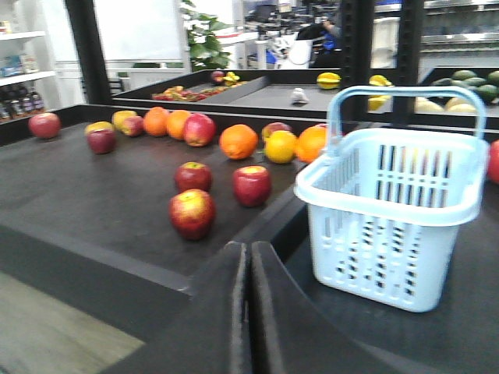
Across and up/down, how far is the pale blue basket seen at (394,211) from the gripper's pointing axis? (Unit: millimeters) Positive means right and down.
156, 110
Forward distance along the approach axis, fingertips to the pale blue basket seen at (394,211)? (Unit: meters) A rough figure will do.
0.26
